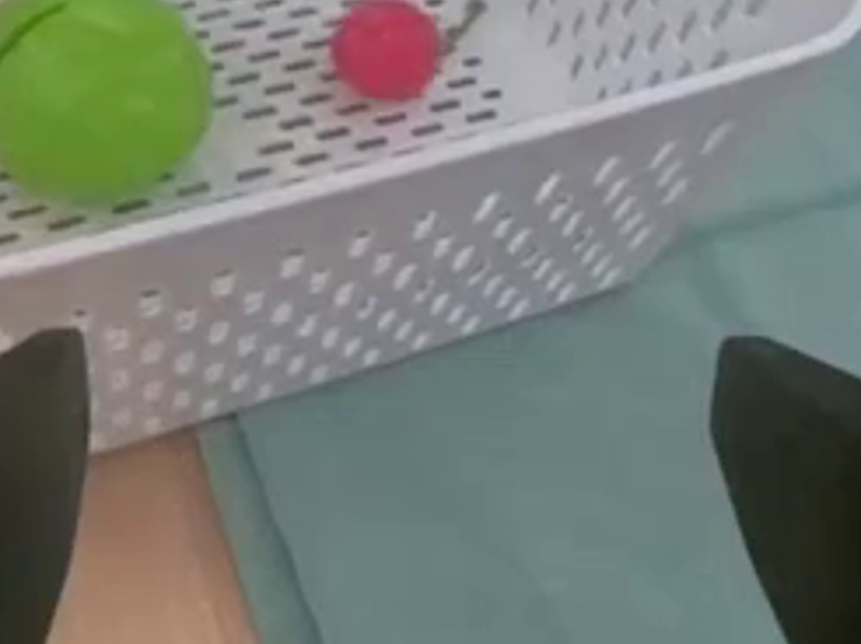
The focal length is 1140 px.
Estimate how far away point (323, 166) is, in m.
0.262
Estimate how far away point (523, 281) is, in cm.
21.6
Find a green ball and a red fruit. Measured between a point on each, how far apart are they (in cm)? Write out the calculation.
Green ball: pixel (78, 54), depth ≈ 22.1 cm
Red fruit: pixel (383, 36), depth ≈ 26.1 cm
Difference across the image ≈ 6.3 cm
Depth difference = 26.1 - 22.1 = 4.0 cm
Total distance = sqrt(difference across the image^2 + depth difference^2) = sqrt(6.3^2 + 4.0^2) = 7.5 cm
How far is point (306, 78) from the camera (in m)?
0.277
